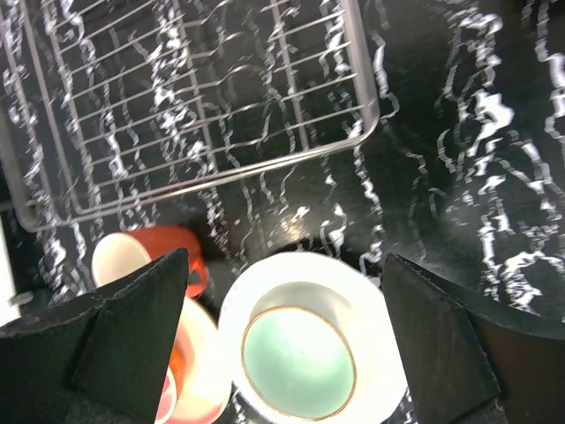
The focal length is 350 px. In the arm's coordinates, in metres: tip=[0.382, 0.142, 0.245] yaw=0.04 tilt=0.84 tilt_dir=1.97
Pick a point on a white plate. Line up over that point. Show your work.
White plate: at (381, 386)
Going straight down, the gripper lands at: (366, 213)
Gap right in the image ≈ 0.023 m
Gap up in the image ≈ -0.172 m
Image right, in the arm's axes = (cos(yaw), sin(yaw)) = (cos(0.04), sin(0.04)) = (0.999, 0.040)
Image up, in the arm's axes = (-sin(yaw), cos(yaw)) = (-0.040, 0.999)
Move = gap right * image right + gap up * image up = 0.023 * (0.999, 0.040) + (-0.172) * (-0.040, 0.999) = (0.030, -0.171) m
New position = tip + move = (0.382, 0.142) + (0.030, -0.171) = (0.412, -0.029) m
Length of the move = sqrt(0.030^2 + (-0.171)^2) = 0.174 m
Lined up already (within 0.02 m)? 0.174 >= 0.02, so no
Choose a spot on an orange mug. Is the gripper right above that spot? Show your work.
Orange mug: at (122, 252)
Going straight down, the gripper lands at: (366, 213)
Gap right in the image ≈ -0.237 m
Gap up in the image ≈ -0.039 m
Image right, in the arm's axes = (cos(yaw), sin(yaw)) = (cos(0.04), sin(0.04)) = (0.999, 0.040)
Image up, in the arm's axes = (-sin(yaw), cos(yaw)) = (-0.040, 0.999)
Move = gap right * image right + gap up * image up = -0.237 * (0.999, 0.040) + (-0.039) * (-0.040, 0.999) = (-0.235, -0.048) m
New position = tip + move = (0.382, 0.142) + (-0.235, -0.048) = (0.147, 0.094) m
Length of the move = sqrt((-0.235)^2 + (-0.048)^2) = 0.240 m
Lined up (within 0.02 m)? 0.240 >= 0.02, so no
